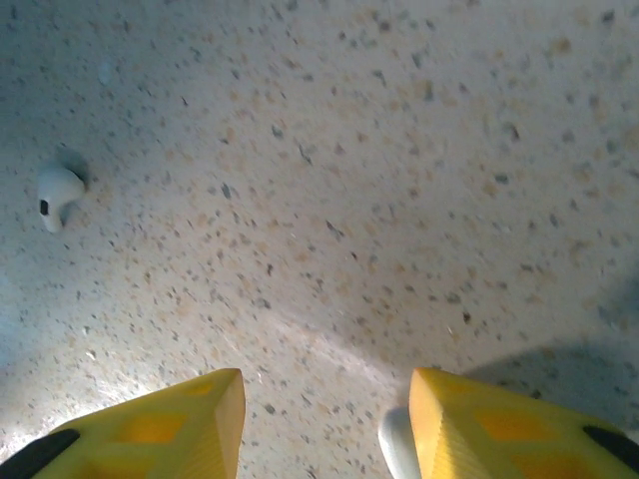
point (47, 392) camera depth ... 194 millimeters
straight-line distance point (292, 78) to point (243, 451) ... 127 millimeters
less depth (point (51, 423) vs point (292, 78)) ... point (292, 78)
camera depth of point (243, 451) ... 140 millimeters
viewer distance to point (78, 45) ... 152 millimeters
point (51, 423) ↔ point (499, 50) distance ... 249 millimeters
